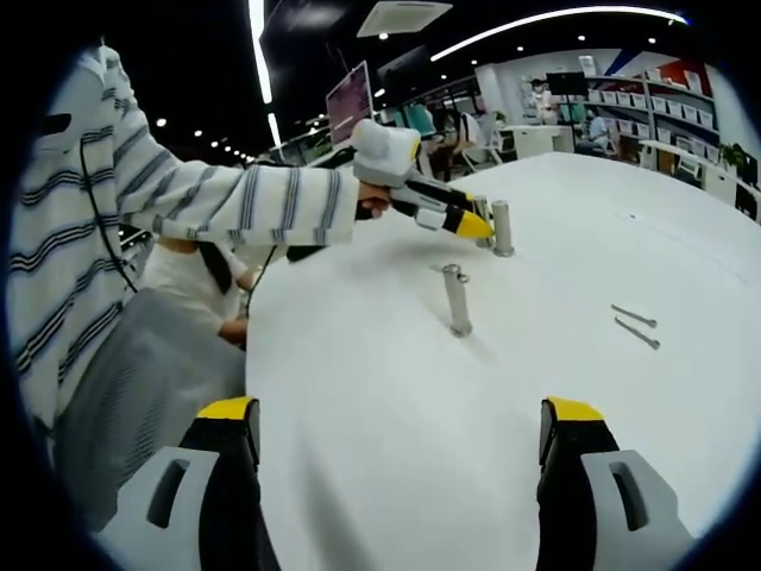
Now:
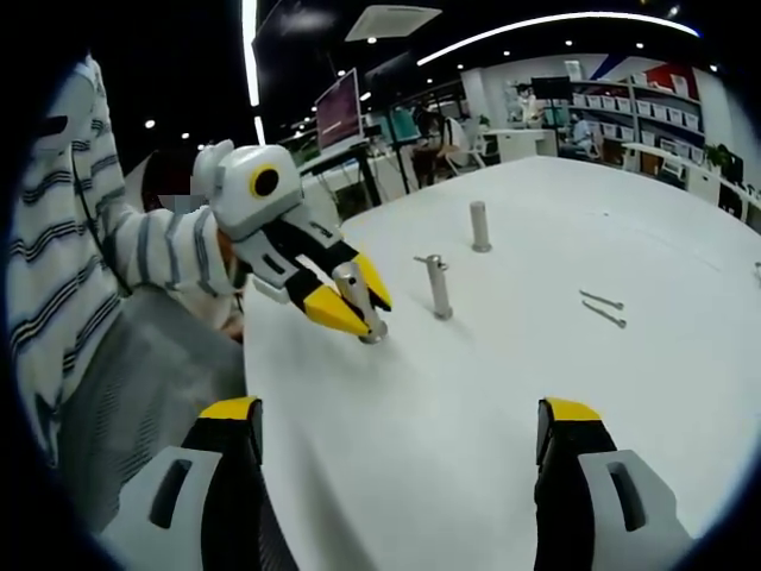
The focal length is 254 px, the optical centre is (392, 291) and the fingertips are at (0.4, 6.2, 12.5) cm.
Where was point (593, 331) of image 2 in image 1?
[624, 352]
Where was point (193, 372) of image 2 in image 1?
[192, 376]
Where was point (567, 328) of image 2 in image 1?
[598, 350]
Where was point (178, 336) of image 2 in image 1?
[177, 342]
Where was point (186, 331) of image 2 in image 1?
[184, 337]
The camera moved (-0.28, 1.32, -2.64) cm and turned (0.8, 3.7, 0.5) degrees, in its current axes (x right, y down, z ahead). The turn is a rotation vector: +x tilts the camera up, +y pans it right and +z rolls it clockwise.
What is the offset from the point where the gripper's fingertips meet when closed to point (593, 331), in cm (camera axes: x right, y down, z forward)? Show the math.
Match in image 1: (624, 352)
Lens distortion: too large to triangulate
Depth by eye ≈ 16.7 cm
Right of the camera ≈ 17.4 cm
Down from the camera ≈ 3.5 cm
Offset = (right, down, depth) − fingertips = (17.4, 3.5, 16.7) − (0.4, 6.2, 12.5) = (17.0, -2.7, 4.2) cm
Would closing now pinch that exact spot? no
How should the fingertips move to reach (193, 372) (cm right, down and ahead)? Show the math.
Match in image 1: (192, 376)
Lens distortion: too large to triangulate
Depth by eye ≈ 20.0 cm
Right of the camera ≈ -21.5 cm
Down from the camera ≈ 8.8 cm
Offset = (right, down, depth) − fingertips = (-21.5, 8.8, 20.0) − (0.4, 6.2, 12.5) = (-21.9, 2.6, 7.5) cm
Would closing now pinch that exact spot? no
